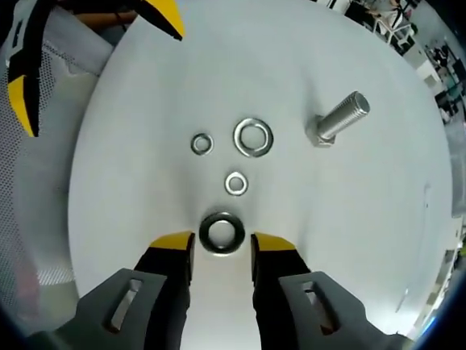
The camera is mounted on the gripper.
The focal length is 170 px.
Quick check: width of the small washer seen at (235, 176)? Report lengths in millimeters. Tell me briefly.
Side to side, the width of the small washer seen at (235, 176) is about 18 mm.
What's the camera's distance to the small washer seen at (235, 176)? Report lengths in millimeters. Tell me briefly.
In camera coordinates, the small washer seen at (235, 176) has a depth of 136 mm.
